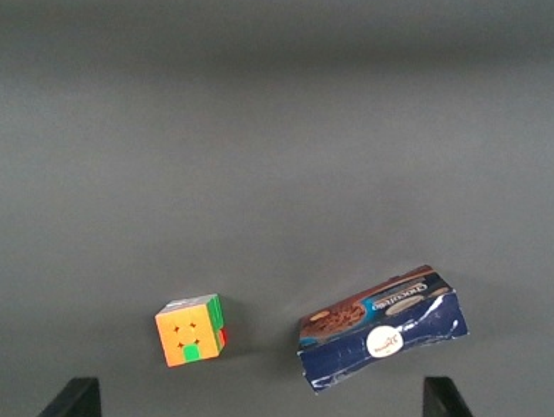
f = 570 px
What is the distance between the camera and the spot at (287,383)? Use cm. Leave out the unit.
64.5
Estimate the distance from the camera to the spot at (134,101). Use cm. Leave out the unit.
63.2
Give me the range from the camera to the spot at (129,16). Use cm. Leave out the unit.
62.5
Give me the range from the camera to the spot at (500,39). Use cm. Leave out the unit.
60.7
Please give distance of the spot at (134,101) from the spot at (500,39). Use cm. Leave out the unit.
41.0
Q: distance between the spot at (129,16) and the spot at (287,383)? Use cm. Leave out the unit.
44.7
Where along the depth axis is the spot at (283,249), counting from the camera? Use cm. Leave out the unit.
63.6
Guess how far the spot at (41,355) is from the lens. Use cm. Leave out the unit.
66.5
